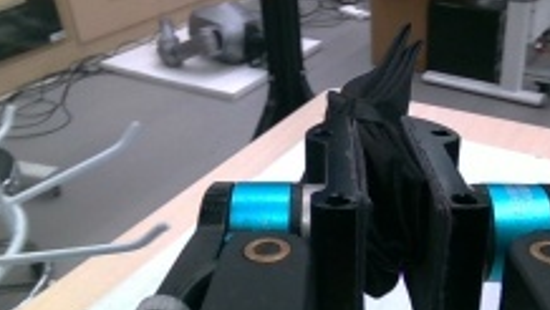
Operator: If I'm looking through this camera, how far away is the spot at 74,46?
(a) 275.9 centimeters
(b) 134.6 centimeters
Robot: a
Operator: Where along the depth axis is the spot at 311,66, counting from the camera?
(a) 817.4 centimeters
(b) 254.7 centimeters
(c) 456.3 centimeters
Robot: b
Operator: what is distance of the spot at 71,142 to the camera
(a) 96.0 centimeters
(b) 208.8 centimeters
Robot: b
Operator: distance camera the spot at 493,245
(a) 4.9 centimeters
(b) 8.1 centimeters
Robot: b
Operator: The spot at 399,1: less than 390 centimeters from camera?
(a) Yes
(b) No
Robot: a
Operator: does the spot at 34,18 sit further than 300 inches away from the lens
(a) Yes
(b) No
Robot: b
